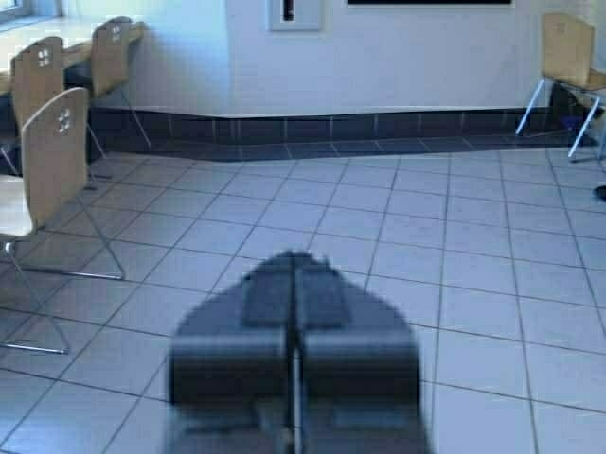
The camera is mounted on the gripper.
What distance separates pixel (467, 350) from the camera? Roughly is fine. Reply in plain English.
Relative to the camera, pixel (467, 350) sits at a depth of 1.9 meters.
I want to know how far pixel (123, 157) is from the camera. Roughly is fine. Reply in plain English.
The range from the camera to pixel (123, 157) is 3.2 meters.
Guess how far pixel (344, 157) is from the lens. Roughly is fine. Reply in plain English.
The depth of pixel (344, 157) is 3.2 meters.
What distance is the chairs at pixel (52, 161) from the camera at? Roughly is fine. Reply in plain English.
The distance from the camera to the chairs at pixel (52, 161) is 1.8 meters.
